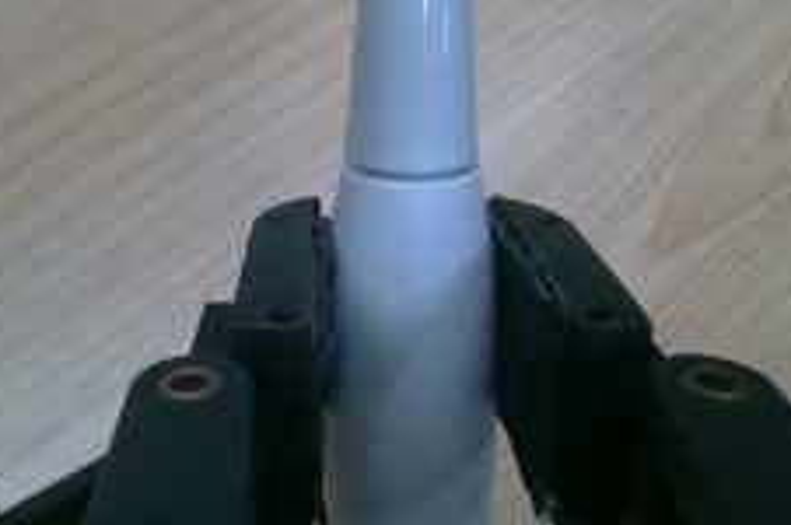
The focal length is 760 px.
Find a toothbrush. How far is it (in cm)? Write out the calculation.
Location: (411, 425)
Opposite edges: (337, 220), (484, 220)
Apparent size = 484 - 337 = 147 px
Actual size ≈ 1.8 cm
Depth = focal length × actual size / apparent size = 760 × 1.8 / 147 = 9.3 cm
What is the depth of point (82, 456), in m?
0.17
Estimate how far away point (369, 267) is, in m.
0.09
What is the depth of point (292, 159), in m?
0.20
